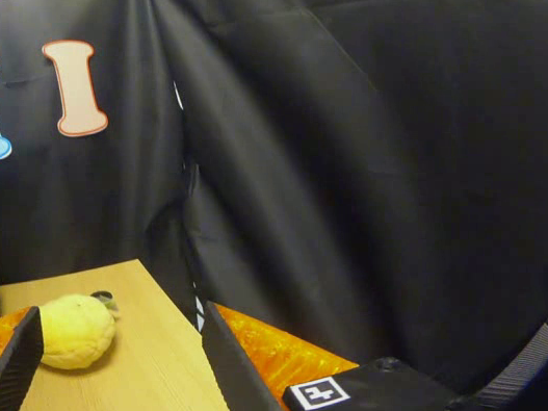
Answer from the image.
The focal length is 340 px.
Tell me which of the point at (181, 178) and the point at (53, 151) sits nearer to the lens. point at (53, 151)
Estimate how far from the lens the point at (276, 242) is. Answer in centimeters. 79.8
What distance separates the point at (245, 92) from the camera, in centimeters? 79.6
The point at (139, 143) — depth, in centimeters? 89.8
distance camera the point at (3, 236)
Answer in centimeters. 60.6
Estimate depth: the point at (95, 108). Answer in centimeters. 76.7
